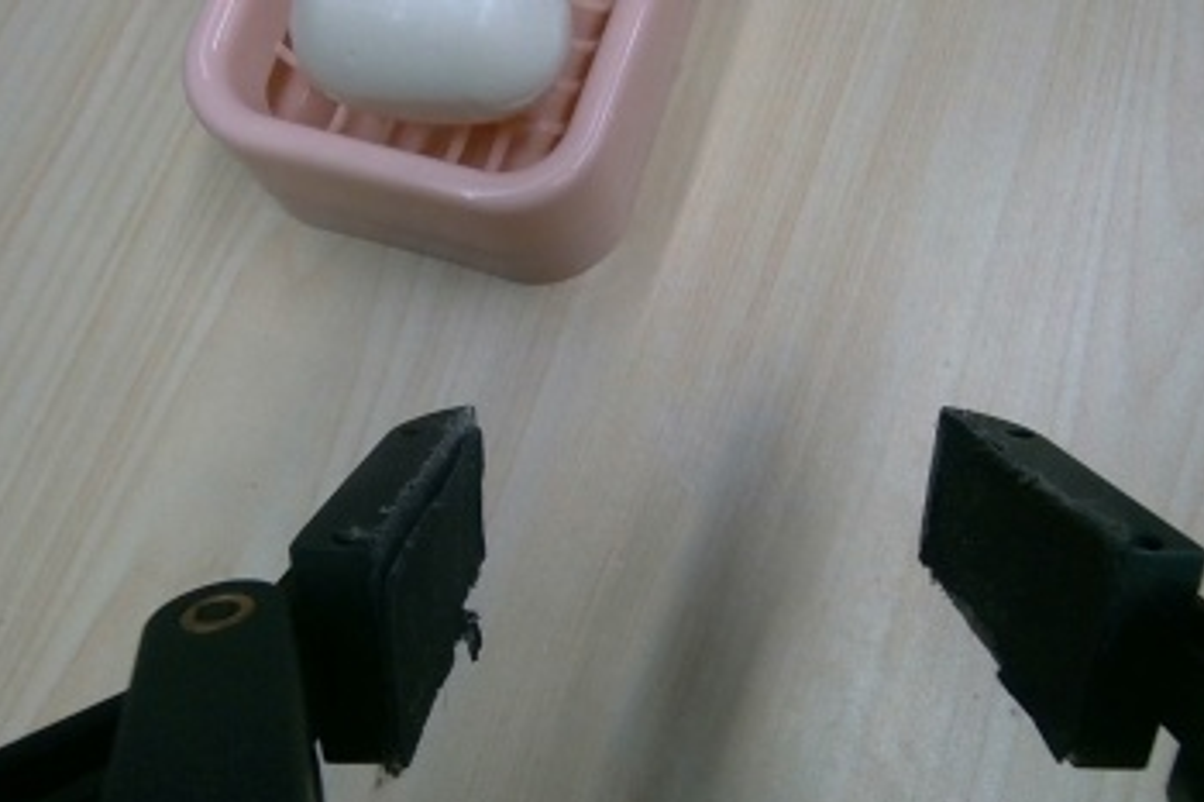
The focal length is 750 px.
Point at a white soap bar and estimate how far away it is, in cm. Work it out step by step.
Location: (428, 60)
Edge pixels: (301, 61), (562, 61)
Size in pixels = 562 - 301 = 261 px
Actual size ≈ 4.7 cm
Depth = focal length × actual size / size in pixels = 750 × 4.7 / 261 = 13.5 cm
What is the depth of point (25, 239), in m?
0.171
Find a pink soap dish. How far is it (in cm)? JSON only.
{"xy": [503, 197], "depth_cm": 13.2}
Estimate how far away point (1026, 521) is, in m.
0.079
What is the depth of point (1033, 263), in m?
0.159
